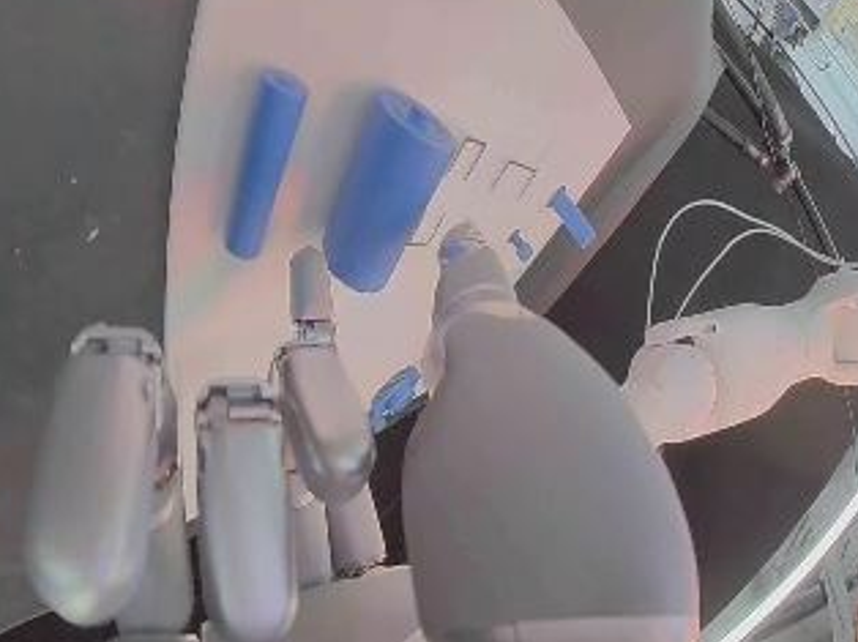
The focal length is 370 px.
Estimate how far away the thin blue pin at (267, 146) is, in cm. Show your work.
True size ≈ 4.9 cm
Edges: (238, 255), (287, 75)
Apparent size = sqrt((287 - 238)^2 + (255 - 75)^2) = 187 px
Depth = focal length * true size / apparent size = 370 * 4.9 / 187 = 9.7 cm
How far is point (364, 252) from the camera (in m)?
0.138
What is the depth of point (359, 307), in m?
0.228
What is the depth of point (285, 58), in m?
0.093
